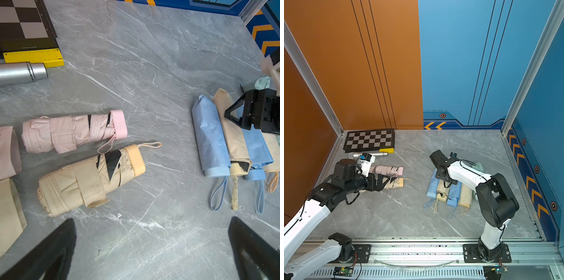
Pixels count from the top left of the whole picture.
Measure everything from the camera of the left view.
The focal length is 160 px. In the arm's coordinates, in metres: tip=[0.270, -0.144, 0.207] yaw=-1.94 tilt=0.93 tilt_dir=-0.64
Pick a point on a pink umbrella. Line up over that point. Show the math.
Pink umbrella: pixel (70, 133)
Going straight down, the gripper lands at: (113, 216)
Offset right in the image ≈ -0.084 m
Offset up in the image ≈ 0.113 m
Image right, in the arm's axes = (cos(yaw), sin(yaw)) = (cos(-1.94), sin(-1.94)) = (-0.361, -0.933)
Image up, in the arm's axes = (-sin(yaw), cos(yaw)) = (0.933, -0.361)
Move = offset right * image right + offset up * image up = -0.084 * (-0.361, -0.933) + 0.113 * (0.933, -0.361) = (0.136, 0.038) m
Target = tip + move = (0.270, -0.144) + (0.136, 0.038) = (0.406, -0.106) m
Distance to move = sqrt(0.136^2 + 0.038^2) = 0.141 m
Lined up already (within 0.02 m)? 0.141 >= 0.02, so no
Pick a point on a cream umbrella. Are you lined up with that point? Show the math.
Cream umbrella: pixel (84, 181)
Going straight down, the gripper lands at: (113, 216)
Offset right in the image ≈ -0.052 m
Offset up in the image ≈ 0.045 m
Image right, in the arm's axes = (cos(yaw), sin(yaw)) = (cos(-1.94), sin(-1.94)) = (-0.361, -0.933)
Image up, in the arm's axes = (-sin(yaw), cos(yaw)) = (0.933, -0.361)
Move = offset right * image right + offset up * image up = -0.052 * (-0.361, -0.933) + 0.045 * (0.933, -0.361) = (0.061, 0.032) m
Target = tip + move = (0.270, -0.144) + (0.061, 0.032) = (0.331, -0.112) m
Distance to move = sqrt(0.061^2 + 0.032^2) = 0.069 m
Lined up (within 0.02 m)? 0.069 >= 0.02, so no
